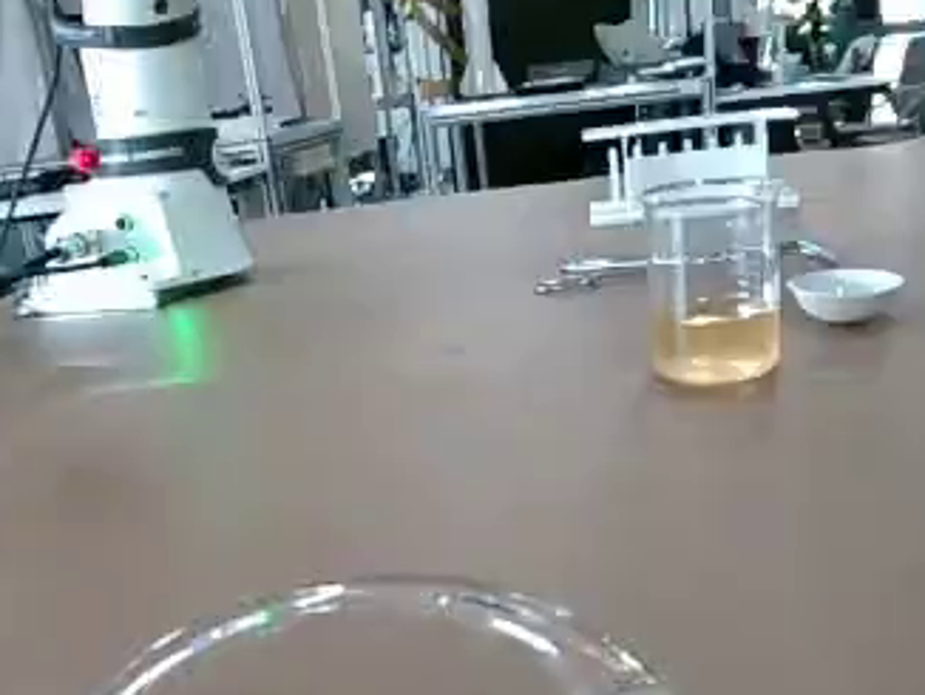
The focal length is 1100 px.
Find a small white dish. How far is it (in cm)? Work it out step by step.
Pixel: (835, 296)
Edge pixels: (795, 297), (892, 297)
Apparent span = 892 - 795 = 97 px
Real span ≈ 5.6 cm
Distance = focal length × real span / apparent span = 1100 × 5.6 / 97 = 63.5 cm
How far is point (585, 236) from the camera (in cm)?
113.1
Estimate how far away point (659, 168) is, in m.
1.194
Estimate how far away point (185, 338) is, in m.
0.883
